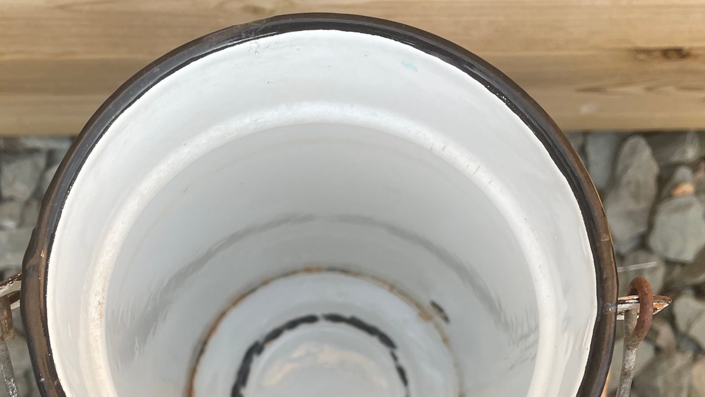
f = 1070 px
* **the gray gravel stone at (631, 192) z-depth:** 0.679 metres
